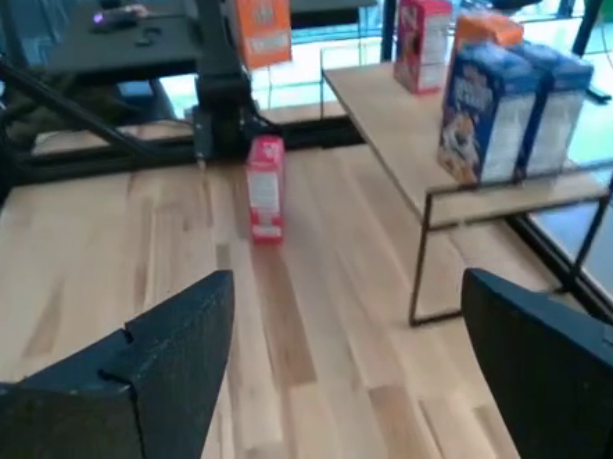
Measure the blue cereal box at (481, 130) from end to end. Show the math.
Actual span ~ 12.6 cm
Edges: (468, 182), (502, 48)
Span in pixels = sqrt((502 - 468)**2 + (182 - 48)**2) = 138 px
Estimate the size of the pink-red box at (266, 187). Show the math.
Actual span ~ 14.2 cm
Edges: (266, 136), (266, 243)
Span in pixels = 243 - 136 = 107 px
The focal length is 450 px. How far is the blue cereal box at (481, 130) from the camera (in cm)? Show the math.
Distance from the camera = focal length * actual span / span in pixels = 450 * 12.6 / 138 = 41.1 cm
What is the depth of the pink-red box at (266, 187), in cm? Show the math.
Distance from the camera = focal length * actual span / span in pixels = 450 * 14.2 / 107 = 59.7 cm
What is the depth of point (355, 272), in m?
0.569
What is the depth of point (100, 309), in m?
0.529
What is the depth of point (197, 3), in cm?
71.4
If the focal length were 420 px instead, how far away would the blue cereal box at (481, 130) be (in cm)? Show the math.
Distance from the camera = focal length * actual span / span in pixels = 420 * 12.6 / 138 = 38.3 cm
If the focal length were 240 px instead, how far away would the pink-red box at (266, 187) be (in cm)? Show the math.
Distance from the camera = focal length * actual span / span in pixels = 240 * 14.2 / 107 = 31.9 cm
